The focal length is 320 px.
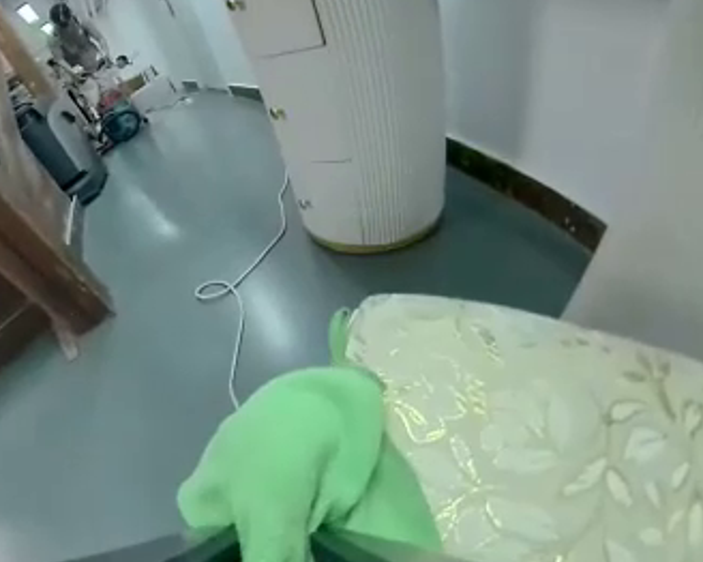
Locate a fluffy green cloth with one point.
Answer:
(292, 472)

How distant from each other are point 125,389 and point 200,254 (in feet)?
1.61

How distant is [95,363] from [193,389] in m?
0.38

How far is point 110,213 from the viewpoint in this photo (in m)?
1.41

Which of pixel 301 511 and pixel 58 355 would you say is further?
pixel 58 355

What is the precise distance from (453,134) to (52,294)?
4.202 feet

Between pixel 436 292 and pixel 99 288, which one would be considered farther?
pixel 99 288

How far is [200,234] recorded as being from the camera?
105.8 centimetres

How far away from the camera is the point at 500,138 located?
2.956ft

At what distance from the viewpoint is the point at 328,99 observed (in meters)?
0.59

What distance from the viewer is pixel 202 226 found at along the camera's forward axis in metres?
1.10

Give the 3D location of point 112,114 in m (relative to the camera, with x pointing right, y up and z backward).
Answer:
(-1.948, 1.597, -2.342)

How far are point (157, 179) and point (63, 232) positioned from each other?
1.984ft

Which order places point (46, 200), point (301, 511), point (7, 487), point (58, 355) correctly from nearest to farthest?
point (301, 511)
point (7, 487)
point (58, 355)
point (46, 200)

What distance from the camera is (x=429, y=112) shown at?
0.68 meters

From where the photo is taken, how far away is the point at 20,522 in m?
0.37

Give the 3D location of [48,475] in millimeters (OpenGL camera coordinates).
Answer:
(-732, -433, -468)

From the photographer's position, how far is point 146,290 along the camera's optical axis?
2.936 feet
